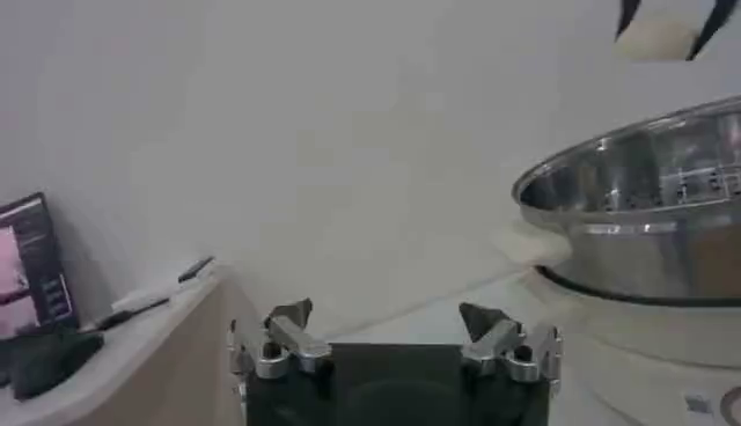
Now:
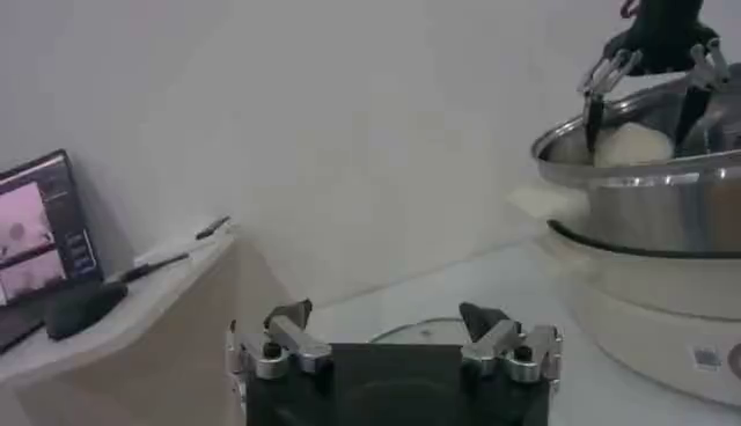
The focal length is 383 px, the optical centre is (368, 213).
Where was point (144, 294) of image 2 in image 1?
[121, 343]
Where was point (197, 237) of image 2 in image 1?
[179, 280]
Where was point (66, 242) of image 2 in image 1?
[41, 288]
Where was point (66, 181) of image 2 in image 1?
[44, 224]
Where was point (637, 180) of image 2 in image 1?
[617, 226]
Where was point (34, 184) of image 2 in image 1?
[10, 228]
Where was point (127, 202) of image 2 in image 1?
[108, 244]
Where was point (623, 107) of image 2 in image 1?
[600, 146]
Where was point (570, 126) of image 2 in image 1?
[548, 166]
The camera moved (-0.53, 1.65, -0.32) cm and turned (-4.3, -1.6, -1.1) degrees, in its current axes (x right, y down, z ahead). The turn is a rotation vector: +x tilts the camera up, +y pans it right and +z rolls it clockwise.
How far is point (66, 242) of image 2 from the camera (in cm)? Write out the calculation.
Match in image 1: (41, 288)
Lens distortion: small
Corrected for the turn = (41, 288) rotated by (4.3, 1.6, 1.1) degrees = (61, 251)
Disparity in y = 251 - 242 = 9 px, too small to triangulate
Estimated depth: about 68.3 cm
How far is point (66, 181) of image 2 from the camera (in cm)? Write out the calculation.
Match in image 1: (44, 224)
Lens distortion: small
Corrected for the turn = (44, 224) rotated by (4.3, 1.6, 1.1) degrees = (62, 189)
Disparity in y = 189 - 181 = 8 px, too small to triangulate
Estimated depth: about 68.2 cm
